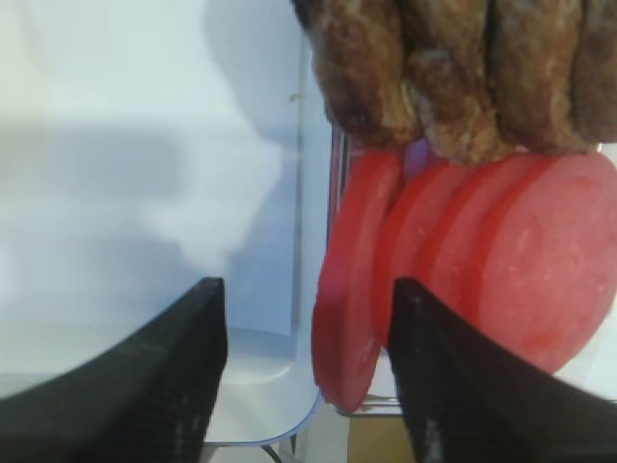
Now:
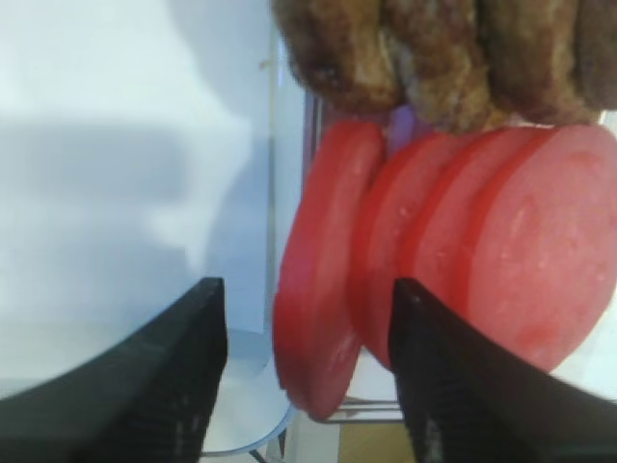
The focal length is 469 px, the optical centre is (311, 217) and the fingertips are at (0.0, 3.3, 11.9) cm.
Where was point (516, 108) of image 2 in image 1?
[520, 142]
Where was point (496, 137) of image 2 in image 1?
[503, 165]
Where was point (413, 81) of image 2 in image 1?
[431, 124]
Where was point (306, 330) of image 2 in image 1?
[340, 333]
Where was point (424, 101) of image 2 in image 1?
[440, 140]
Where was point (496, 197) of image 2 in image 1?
[504, 218]
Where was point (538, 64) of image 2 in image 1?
[539, 109]
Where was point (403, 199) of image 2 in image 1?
[421, 219]
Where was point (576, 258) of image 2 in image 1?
[577, 271]
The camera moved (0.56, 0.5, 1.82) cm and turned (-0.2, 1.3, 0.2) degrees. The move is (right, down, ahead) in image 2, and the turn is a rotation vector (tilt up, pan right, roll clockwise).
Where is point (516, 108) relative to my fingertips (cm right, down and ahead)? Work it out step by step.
Same point in image 1: (520, 142)
Lens distortion: small
Without the rotation = (520, 142) rotated by (0.2, -1.3, -0.2) degrees = (507, 140)
Parallax in y = 140 - 108 = 32 px
Pixels from centre = 140 - 217 = -77 px
Depth = (focal length * move down - pixels from centre * move ahead) / parallax = (469 * 0.5 - (-77) * 1.82) / 32 = (234.5 - (-140.14)) / 32 = 374.64 / 32 = 11.7 cm
Right of the camera = (x - centre x) * depth / focal length = (516 - 311) * 11.7 / 469 = 5.1 cm
Down from the camera = (y - centre y) * depth / focal length = (108 - 217) * 11.7 / 469 = -2.7 cm
From the fingertips = (right, down, depth) - fingertips = (5.1, -2.7, 11.7) - (0.0, 3.3, 11.9) = (5.1, -6.0, -0.2) cm
If I closed now, would that point be between the fingertips? no
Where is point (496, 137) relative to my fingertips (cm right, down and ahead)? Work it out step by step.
Same point in image 1: (503, 165)
Lens distortion: small
Without the rotation = (503, 165) rotated by (0.2, -1.3, -0.2) degrees = (491, 163)
Parallax in y = 163 - 137 = 26 px
Pixels from centre = 163 - 217 = -54 px
Depth = (focal length * move down - pixels from centre * move ahead) / parallax = (469 * 0.5 - (-54) * 1.82) / 26 = (234.5 - (-98.28)) / 26 = 332.78 / 26 = 12.8 cm
Right of the camera = (x - centre x) * depth / focal length = (496 - 311) * 12.8 / 469 = 5.0 cm
Down from the camera = (y - centre y) * depth / focal length = (137 - 217) * 12.8 / 469 = -2.2 cm
From the fingertips = (right, down, depth) - fingertips = (5.0, -2.2, 12.8) - (0.0, 3.3, 11.9) = (5.0, -5.5, 0.9) cm
If I closed now, would that point be between the fingertips? no
